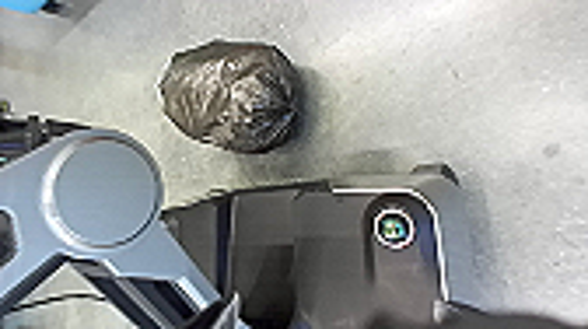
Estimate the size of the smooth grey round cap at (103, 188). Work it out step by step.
Physical size ≈ 10.5 cm
Opposite edges: (103, 141), (103, 246)
Size in pixels = 246 - 141 = 105 px
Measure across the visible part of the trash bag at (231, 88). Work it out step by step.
Physical size ≈ 23.8 cm
Opposite edges: (231, 43), (231, 148)
Size in pixels = 148 - 43 = 105 px
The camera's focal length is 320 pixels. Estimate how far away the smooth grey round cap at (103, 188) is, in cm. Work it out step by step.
Depth = focal length · physical size / size in pixels = 320 · 10.5 / 105 = 32.0 cm
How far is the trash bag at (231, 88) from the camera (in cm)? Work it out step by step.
Depth = focal length · physical size / size in pixels = 320 · 23.8 / 105 = 72.5 cm
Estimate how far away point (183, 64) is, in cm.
75.8
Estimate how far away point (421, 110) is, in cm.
67.2
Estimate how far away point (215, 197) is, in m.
0.676
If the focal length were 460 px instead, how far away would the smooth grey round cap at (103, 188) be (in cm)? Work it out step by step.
Depth = focal length · physical size / size in pixels = 460 · 10.5 / 105 = 46.0 cm
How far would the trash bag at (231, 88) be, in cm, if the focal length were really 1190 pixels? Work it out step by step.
Depth = focal length · physical size / size in pixels = 1190 · 23.8 / 105 = 269.7 cm
